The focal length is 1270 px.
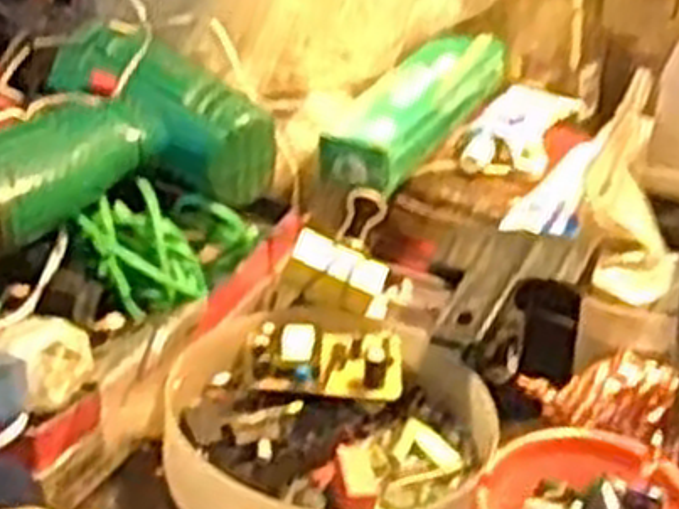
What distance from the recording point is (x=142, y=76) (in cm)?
54.9

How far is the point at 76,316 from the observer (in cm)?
53.8

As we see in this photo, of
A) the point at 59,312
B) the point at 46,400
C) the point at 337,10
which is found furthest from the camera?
the point at 337,10

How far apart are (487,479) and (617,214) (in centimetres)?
13.8

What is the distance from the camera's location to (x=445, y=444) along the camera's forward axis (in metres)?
0.540

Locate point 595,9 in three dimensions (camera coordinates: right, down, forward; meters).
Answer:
(0.130, -0.125, 0.665)

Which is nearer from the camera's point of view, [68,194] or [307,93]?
[68,194]

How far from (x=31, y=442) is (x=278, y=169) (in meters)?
0.179

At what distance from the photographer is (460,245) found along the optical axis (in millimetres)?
569

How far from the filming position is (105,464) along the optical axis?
506 millimetres

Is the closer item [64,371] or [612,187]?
[64,371]

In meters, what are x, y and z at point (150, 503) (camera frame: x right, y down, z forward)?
(-0.078, 0.104, 0.525)

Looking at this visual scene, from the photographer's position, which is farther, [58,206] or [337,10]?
[337,10]

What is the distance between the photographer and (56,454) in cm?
48.2

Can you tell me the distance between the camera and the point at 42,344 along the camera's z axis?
0.479 meters

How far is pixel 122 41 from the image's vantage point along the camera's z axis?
0.582m

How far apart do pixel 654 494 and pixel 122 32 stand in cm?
30.5

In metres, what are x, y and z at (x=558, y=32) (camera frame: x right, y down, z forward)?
(0.112, -0.114, 0.668)

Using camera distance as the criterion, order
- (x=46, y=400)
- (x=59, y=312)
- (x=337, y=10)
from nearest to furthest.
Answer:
1. (x=46, y=400)
2. (x=59, y=312)
3. (x=337, y=10)

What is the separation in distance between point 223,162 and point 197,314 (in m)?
0.065

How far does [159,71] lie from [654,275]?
226 mm

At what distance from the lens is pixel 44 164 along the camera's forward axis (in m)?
0.515
